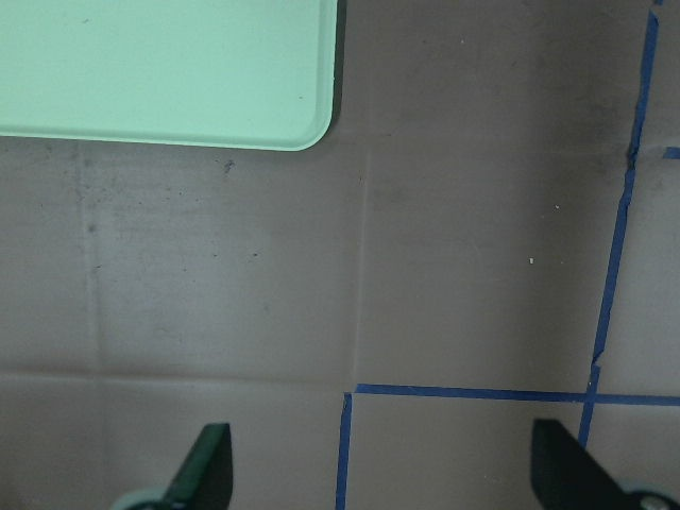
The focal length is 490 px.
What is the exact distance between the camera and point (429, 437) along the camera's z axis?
48.8 cm

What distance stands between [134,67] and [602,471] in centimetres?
42.9

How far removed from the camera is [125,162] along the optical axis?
0.428 metres

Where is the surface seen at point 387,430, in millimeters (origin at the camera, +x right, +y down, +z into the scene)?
(45, 172, 487)

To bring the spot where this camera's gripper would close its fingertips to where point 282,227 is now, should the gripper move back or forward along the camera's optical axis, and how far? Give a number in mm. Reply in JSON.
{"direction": "forward", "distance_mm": 281}

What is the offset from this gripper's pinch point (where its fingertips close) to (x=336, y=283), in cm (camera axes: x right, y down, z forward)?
(-1.7, -3.4, 29.2)

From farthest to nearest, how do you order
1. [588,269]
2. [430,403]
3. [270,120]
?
[430,403]
[588,269]
[270,120]

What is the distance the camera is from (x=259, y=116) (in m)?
0.419

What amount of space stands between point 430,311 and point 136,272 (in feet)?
0.895

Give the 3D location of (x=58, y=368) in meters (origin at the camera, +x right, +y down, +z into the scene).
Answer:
(-0.271, 0.107, 0.472)

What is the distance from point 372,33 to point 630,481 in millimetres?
501

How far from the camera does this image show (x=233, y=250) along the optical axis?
17.55 inches

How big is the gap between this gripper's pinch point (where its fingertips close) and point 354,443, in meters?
0.353

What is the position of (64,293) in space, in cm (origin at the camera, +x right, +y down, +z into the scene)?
(-25.6, 3.4, 45.5)

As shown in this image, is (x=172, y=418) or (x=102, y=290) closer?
(x=102, y=290)

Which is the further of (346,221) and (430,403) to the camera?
(430,403)

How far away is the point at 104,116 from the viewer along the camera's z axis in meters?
0.418

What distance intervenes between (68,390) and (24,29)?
0.325 metres

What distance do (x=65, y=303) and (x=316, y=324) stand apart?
234 mm

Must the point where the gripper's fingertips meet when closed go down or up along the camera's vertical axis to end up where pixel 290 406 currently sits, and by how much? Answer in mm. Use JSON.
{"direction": "down", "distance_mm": 88}

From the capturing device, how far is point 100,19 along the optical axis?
40.0 centimetres

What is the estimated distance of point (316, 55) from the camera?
408mm

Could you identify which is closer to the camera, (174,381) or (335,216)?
(335,216)

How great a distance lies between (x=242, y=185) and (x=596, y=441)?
424mm

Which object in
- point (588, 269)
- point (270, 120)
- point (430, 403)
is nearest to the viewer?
point (270, 120)

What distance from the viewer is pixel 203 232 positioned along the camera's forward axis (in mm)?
442

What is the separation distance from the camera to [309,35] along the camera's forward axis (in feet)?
1.328
